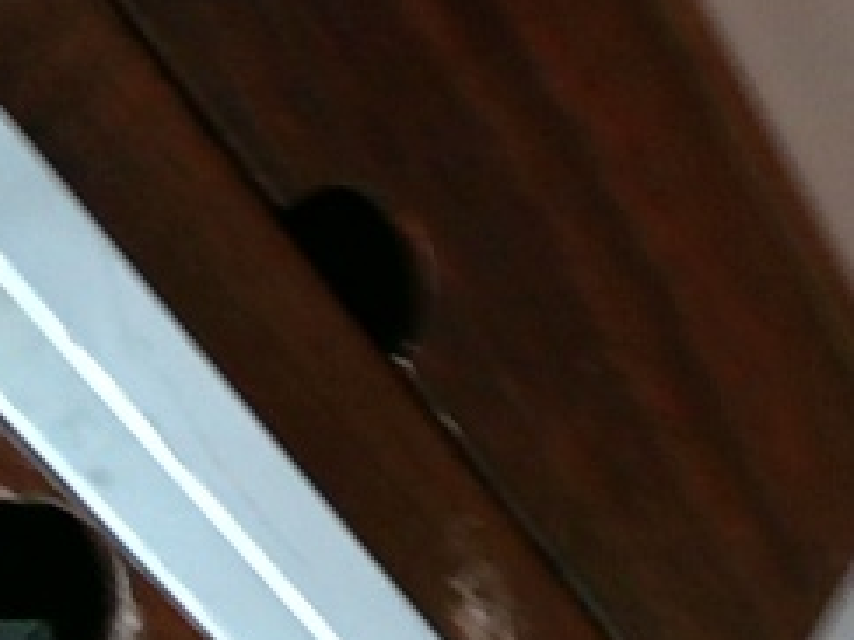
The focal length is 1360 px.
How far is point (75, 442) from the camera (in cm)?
21.8
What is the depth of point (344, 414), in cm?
27.0
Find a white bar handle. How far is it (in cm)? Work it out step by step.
Pixel: (61, 351)
Opposite edges: (12, 432), (161, 300)
Span in the image = sqrt((161 - 12)^2 + (432 - 300)^2) = 199 px
Real span: about 3.2 cm
Distance = focal length * real span / span in the image = 1360 * 3.2 / 199 = 21.9 cm
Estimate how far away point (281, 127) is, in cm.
26.2
